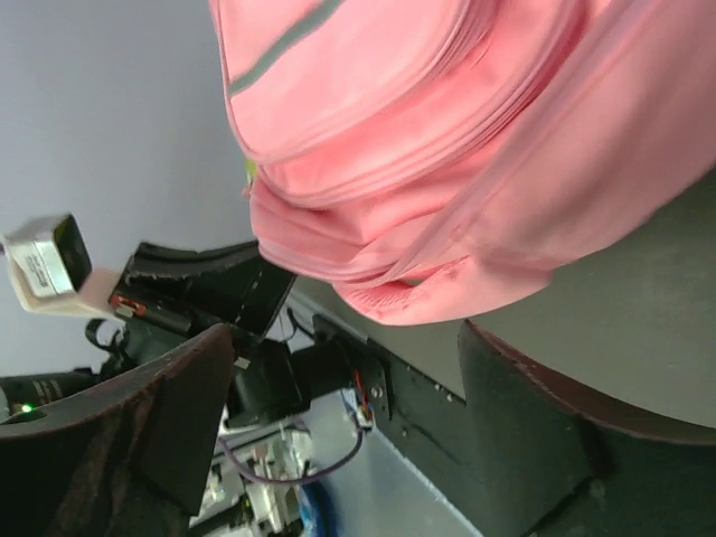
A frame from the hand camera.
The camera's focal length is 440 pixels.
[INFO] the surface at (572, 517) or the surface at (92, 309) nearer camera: The surface at (572, 517).
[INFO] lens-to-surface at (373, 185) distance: 225 mm.
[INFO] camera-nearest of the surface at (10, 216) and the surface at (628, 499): The surface at (628, 499).
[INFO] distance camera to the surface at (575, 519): 74 mm.
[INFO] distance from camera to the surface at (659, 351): 196 mm.
